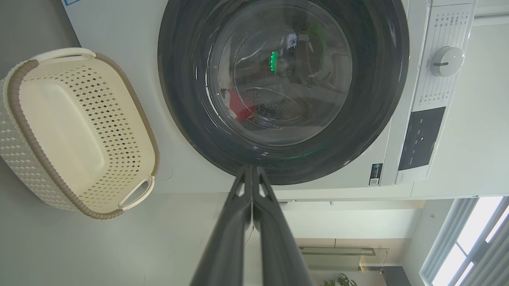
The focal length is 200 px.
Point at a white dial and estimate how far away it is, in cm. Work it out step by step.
Location: (447, 62)
Edges: (430, 60), (462, 62)
Apparent span = √((462 - 430)² + (62 - 60)²) = 32 px
Real span ≈ 5.9 cm
Depth = focal length × real span / apparent span = 200 × 5.9 / 32 = 36.9 cm
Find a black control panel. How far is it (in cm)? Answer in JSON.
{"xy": [422, 137], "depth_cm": 43.6}
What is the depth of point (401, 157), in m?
0.462
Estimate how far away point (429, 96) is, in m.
0.391
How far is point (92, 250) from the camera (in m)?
0.465
